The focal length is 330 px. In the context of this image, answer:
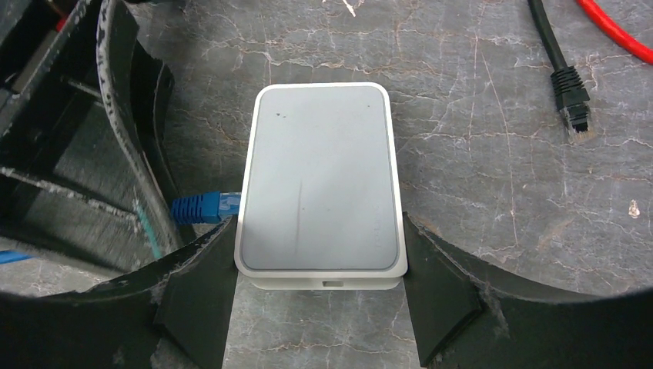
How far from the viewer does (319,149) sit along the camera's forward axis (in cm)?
15.2

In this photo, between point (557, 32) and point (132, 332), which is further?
point (557, 32)

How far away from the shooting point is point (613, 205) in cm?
19.3

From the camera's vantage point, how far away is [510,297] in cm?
6.4

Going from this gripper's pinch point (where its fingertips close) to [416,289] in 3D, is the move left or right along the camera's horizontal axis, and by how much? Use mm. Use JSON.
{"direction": "right", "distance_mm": 35}

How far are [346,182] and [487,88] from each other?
4.64 inches

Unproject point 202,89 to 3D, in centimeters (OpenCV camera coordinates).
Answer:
(-7.3, -5.8, 19.9)

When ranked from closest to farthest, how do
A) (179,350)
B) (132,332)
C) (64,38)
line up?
(132,332)
(179,350)
(64,38)

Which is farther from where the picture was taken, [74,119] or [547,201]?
[547,201]

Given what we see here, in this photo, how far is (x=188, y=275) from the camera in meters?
0.085

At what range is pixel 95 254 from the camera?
0.129 meters

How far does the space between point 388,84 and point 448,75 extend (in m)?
0.036

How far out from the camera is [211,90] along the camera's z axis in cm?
19.9

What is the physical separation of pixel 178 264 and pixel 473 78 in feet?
0.618

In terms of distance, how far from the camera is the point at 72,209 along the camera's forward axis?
0.130 metres

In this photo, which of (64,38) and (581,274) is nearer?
(64,38)

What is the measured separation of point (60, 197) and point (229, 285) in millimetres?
75

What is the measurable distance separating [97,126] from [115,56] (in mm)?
29

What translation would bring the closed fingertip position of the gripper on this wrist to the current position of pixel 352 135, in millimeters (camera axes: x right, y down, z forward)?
(14, -40, 5)

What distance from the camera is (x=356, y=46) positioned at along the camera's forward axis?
200 mm

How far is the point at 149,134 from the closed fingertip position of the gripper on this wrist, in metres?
0.093

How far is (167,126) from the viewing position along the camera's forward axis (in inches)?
7.81

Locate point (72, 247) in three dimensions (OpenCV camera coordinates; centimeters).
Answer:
(-9.7, 2.4, 12.7)

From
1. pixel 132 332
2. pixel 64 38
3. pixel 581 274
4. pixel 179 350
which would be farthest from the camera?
pixel 581 274

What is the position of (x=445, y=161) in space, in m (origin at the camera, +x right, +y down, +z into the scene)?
(0.071, -0.014, 0.196)

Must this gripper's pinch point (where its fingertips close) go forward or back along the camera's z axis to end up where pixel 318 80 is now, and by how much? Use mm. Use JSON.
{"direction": "forward", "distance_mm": 49}

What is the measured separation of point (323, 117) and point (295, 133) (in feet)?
0.052
